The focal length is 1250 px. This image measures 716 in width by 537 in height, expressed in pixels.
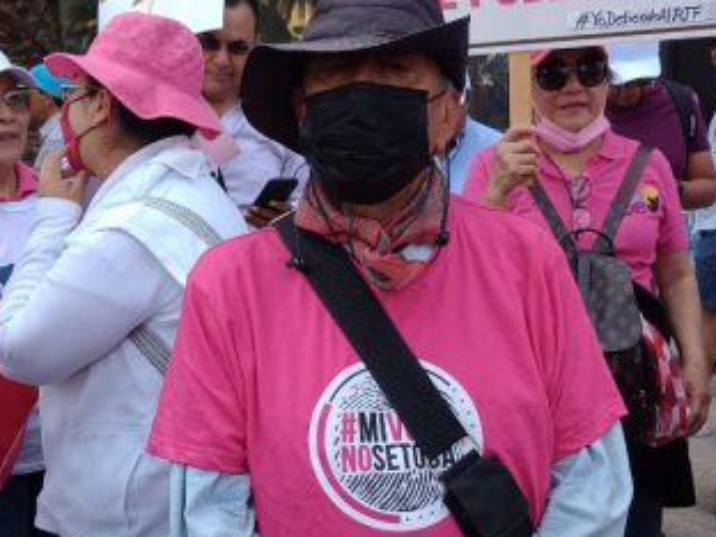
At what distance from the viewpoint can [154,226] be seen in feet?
8.17

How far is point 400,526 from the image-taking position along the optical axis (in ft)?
6.14

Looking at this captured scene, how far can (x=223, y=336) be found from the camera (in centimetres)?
191

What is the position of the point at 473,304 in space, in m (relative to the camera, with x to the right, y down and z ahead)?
(0.18, 0.06, 1.97)

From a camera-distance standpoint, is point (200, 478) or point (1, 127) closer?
point (200, 478)

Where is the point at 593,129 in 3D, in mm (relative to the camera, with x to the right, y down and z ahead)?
(669, -393, 3583)

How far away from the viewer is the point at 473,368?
192 centimetres

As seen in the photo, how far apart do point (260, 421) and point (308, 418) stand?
78 mm

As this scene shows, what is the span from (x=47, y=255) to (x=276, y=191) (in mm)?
627

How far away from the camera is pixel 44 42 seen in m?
8.83

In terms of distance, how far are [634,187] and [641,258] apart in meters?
0.20

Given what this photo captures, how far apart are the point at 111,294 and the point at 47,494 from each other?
0.55 meters

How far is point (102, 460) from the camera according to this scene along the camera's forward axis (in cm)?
255

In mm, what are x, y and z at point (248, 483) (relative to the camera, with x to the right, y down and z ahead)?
(-168, 331, 1921)

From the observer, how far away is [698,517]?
565 centimetres

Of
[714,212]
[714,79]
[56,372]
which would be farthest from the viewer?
[714,79]

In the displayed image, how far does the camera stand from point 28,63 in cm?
848

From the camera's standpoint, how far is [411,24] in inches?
77.2

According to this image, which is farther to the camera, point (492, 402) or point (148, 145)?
point (148, 145)

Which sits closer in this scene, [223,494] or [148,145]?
[223,494]

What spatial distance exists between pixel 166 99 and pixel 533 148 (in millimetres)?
911

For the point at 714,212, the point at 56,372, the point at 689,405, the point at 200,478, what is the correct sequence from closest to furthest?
the point at 200,478
the point at 56,372
the point at 689,405
the point at 714,212

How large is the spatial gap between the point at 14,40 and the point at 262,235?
695 cm
